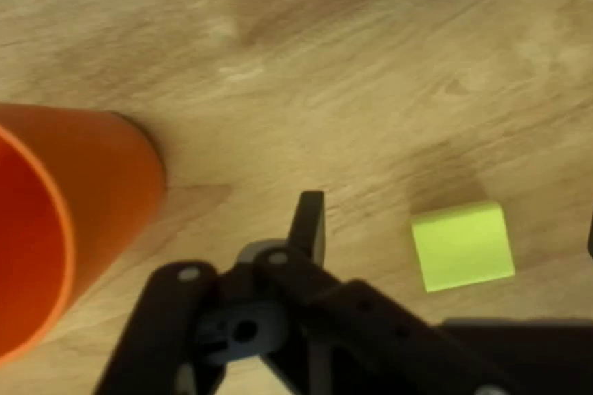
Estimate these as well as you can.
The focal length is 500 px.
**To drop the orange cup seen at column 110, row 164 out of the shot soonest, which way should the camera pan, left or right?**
right

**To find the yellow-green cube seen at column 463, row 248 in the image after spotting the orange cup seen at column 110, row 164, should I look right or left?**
right

